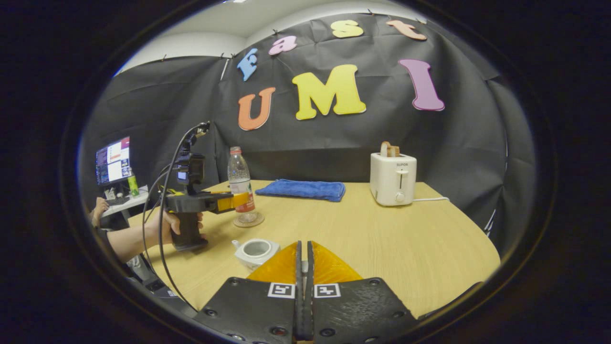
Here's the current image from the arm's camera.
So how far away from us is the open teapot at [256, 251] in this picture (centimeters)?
The depth is 20 centimeters.
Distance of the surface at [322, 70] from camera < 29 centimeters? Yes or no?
no
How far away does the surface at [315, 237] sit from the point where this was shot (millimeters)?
310 millimeters.
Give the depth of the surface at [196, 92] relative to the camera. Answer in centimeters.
84 centimeters from the camera.
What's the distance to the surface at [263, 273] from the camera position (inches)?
Estimated at 3 inches.
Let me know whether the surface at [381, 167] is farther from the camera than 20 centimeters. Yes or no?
yes
